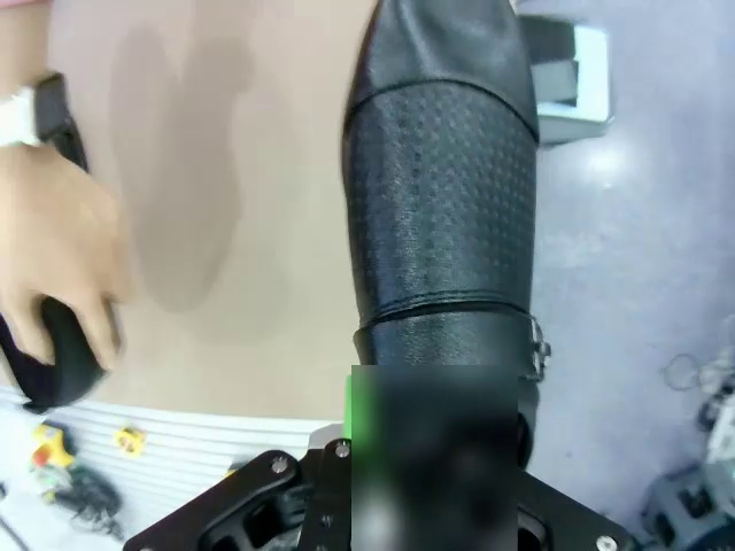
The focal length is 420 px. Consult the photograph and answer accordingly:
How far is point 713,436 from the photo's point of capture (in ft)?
4.706

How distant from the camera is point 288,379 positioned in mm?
424

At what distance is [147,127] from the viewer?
341mm

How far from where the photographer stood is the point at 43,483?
68.3 centimetres

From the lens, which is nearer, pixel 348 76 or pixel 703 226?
pixel 348 76

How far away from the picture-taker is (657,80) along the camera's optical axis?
97.7cm

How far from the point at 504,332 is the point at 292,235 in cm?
28.2

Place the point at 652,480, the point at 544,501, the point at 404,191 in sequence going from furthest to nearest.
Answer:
the point at 652,480, the point at 404,191, the point at 544,501

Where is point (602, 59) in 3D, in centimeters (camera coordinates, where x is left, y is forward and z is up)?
(-47.1, 65.7, 45.1)

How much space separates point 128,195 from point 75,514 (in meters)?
0.950

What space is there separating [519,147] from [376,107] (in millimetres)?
49

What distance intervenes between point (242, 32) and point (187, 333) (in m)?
0.306

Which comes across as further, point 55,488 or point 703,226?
point 703,226

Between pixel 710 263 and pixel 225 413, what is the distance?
5.298 feet

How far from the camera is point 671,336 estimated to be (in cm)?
127.8

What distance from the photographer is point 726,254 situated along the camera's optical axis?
114.6 cm

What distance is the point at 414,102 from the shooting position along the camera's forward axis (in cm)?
12.1

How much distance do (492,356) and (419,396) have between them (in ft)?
0.081

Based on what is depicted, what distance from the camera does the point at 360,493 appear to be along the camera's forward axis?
0.087 meters

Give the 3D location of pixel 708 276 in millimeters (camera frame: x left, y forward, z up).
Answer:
(-1267, 1181, 27)

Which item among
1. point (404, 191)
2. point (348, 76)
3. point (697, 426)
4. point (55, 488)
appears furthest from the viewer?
point (697, 426)

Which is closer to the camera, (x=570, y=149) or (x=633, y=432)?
(x=570, y=149)

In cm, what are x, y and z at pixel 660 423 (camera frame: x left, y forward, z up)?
(-127.3, 142.0, -60.7)
